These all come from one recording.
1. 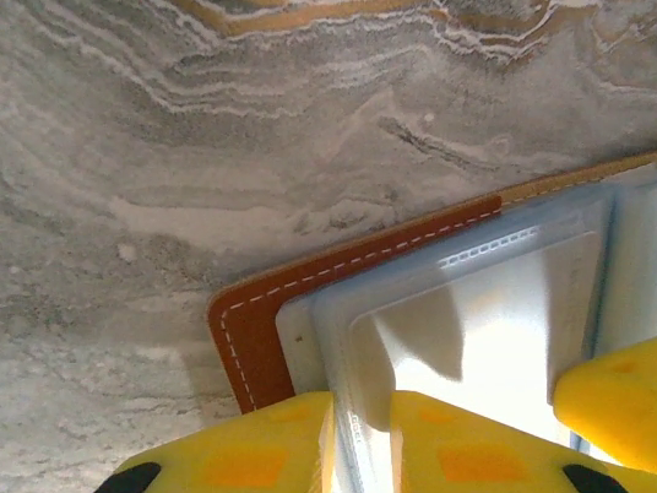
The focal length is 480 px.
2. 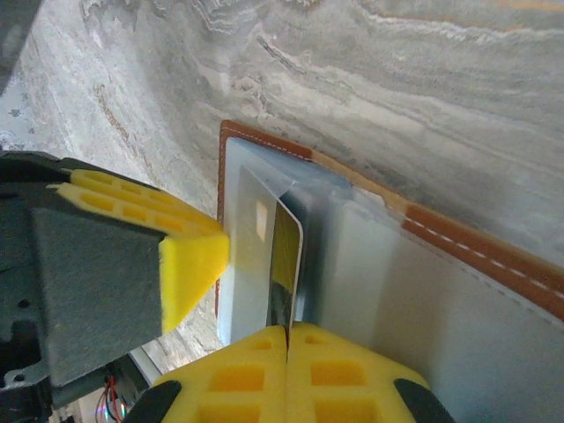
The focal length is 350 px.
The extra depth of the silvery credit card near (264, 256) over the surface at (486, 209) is 0.039 m.
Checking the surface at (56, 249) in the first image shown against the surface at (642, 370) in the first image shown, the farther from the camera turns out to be the surface at (642, 370) in the first image shown.
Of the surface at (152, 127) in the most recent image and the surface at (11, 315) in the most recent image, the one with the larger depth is the surface at (152, 127) in the most recent image.
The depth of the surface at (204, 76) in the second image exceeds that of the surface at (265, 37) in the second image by 0.032 m.
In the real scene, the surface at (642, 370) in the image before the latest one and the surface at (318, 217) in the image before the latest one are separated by 0.077 m, point to point.
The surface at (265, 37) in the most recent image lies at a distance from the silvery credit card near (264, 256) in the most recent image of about 0.076 m.
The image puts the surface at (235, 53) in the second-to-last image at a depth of 0.067 m.
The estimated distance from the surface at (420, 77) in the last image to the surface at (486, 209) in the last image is 0.035 m.
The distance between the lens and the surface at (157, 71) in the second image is 0.183 m.
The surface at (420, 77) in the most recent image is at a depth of 0.084 m.
